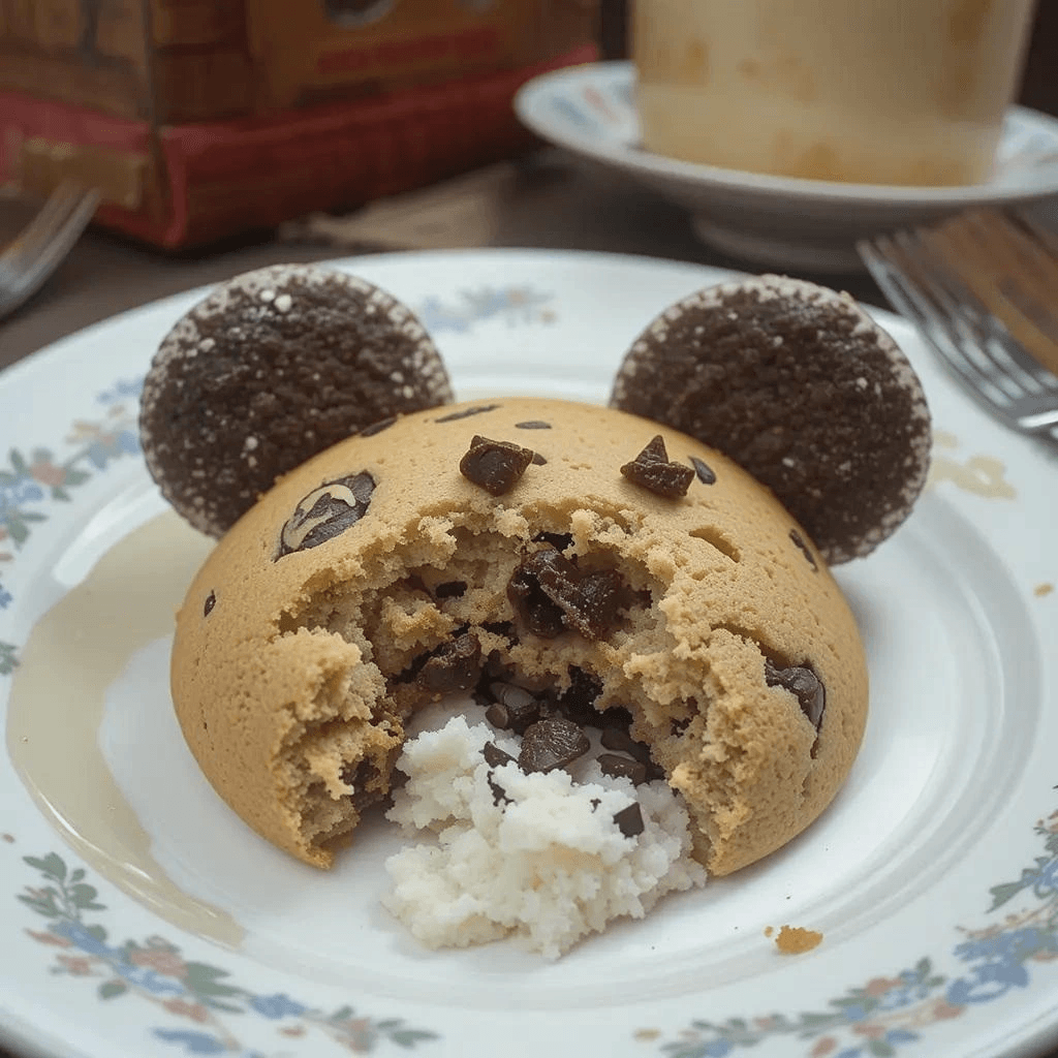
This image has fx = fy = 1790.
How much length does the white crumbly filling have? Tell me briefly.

Along its longest axis, the white crumbly filling measures 43mm.

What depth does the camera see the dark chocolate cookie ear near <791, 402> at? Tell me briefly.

From the lens, the dark chocolate cookie ear near <791, 402> is about 286mm away.

